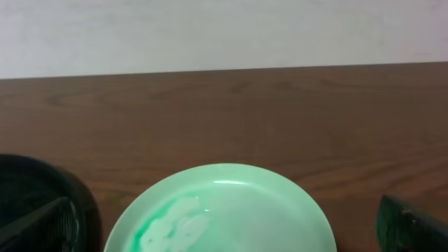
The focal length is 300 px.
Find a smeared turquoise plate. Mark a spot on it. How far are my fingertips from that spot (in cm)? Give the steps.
Where the fingertips would meet: pixel (219, 223), depth ≈ 9.5 cm
Smeared turquoise plate: pixel (224, 224), depth ≈ 28.2 cm
Forward = object depth − fingertip depth = 28.2 − 9.5 = 18.7 cm
Right of the fingertips ≈ 0.4 cm
Down from the fingertips ≈ 7.0 cm
Total distance = √(forward² + right² + down²) = √(18.7² + 0.4² + 7.0²) = 20.0 cm
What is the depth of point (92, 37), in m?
0.584
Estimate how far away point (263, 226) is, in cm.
27.8
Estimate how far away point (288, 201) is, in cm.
29.1
